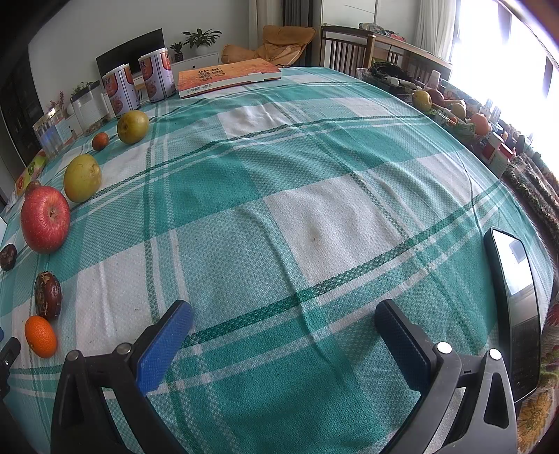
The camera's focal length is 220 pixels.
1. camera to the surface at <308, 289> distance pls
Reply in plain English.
It's 11.7 centimetres away.
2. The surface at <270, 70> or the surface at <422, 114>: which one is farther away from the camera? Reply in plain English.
The surface at <270, 70> lies farther out.
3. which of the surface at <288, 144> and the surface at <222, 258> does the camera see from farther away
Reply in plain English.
The surface at <288, 144> sits farther back.
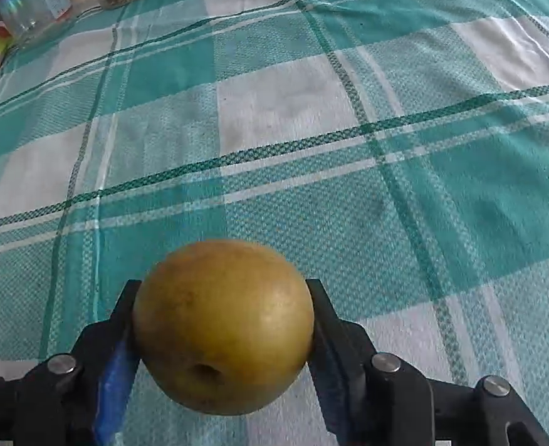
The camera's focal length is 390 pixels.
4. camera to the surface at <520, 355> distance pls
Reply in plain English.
It's 11.9 centimetres away.
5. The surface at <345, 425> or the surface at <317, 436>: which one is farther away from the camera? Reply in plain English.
The surface at <317, 436> lies farther out.
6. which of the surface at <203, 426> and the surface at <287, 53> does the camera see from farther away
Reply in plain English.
The surface at <287, 53> sits farther back.
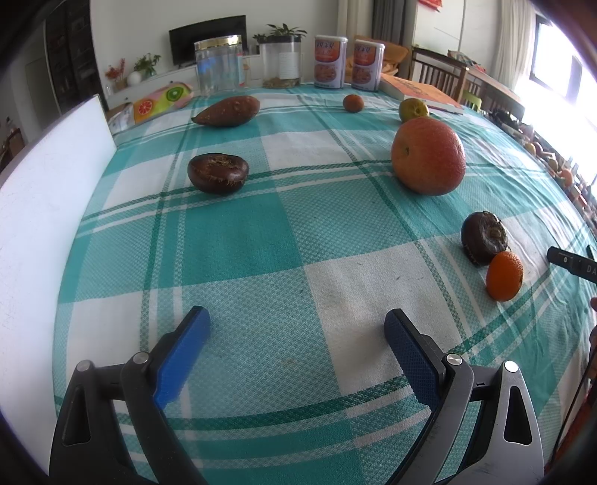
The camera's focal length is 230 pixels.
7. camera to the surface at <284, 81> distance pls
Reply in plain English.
It's 37.0 centimetres away.
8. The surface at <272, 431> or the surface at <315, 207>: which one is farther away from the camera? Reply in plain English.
The surface at <315, 207> lies farther out.
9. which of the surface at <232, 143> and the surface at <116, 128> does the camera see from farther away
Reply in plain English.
The surface at <116, 128> sits farther back.
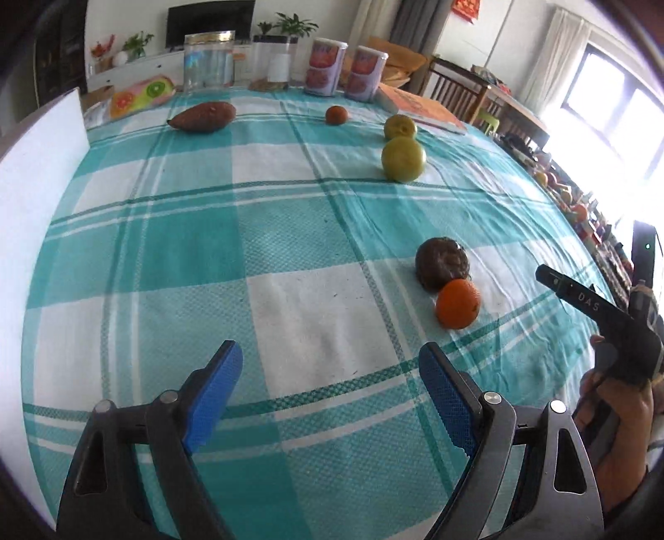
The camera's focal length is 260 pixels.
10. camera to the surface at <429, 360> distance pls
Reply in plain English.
It's 10.0 centimetres away.
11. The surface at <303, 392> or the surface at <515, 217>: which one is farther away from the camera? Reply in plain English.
The surface at <515, 217> lies farther out.
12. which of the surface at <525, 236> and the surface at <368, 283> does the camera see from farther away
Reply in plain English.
The surface at <525, 236> sits farther back.
